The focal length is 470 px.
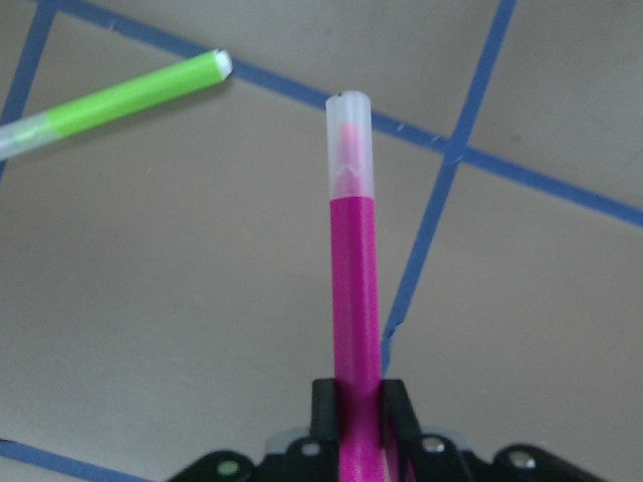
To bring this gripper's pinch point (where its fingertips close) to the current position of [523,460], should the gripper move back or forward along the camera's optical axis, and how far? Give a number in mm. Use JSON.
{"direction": "back", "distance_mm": 57}

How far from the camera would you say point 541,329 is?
11.06 inches

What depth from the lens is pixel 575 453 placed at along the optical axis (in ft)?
0.94

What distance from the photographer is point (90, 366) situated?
0.26m

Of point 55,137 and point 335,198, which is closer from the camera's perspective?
point 335,198

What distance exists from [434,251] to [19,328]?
0.24 m

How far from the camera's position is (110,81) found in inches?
9.99

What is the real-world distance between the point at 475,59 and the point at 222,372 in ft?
0.76

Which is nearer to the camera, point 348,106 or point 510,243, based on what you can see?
point 348,106

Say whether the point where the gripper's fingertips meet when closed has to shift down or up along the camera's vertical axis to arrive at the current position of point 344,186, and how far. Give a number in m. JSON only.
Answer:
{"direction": "up", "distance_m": 0.076}

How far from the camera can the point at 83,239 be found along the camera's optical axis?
256 millimetres

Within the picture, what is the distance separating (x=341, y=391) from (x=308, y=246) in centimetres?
12.6

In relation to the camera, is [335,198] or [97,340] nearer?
[335,198]

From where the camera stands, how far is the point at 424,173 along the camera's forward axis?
0.888ft

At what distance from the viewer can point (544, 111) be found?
0.903 ft

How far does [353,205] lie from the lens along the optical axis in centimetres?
15.4

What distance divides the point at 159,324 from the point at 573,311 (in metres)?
0.24

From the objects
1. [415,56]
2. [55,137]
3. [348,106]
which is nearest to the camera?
[348,106]

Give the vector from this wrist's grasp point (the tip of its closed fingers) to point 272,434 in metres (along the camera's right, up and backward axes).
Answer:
(-0.041, -0.054, -0.109)

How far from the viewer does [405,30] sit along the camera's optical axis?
26.6cm

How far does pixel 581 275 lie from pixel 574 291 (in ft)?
0.04

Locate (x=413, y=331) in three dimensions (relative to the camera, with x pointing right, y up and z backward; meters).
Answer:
(0.053, -0.053, -0.274)

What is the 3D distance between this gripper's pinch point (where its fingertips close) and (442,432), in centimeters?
4.6

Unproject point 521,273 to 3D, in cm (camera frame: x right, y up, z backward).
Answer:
(11.8, -1.9, -27.8)

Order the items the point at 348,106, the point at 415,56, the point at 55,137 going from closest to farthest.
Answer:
the point at 348,106 → the point at 55,137 → the point at 415,56

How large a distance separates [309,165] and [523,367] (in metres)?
0.18

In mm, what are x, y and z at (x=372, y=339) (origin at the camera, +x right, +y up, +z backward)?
(16, -32, -151)
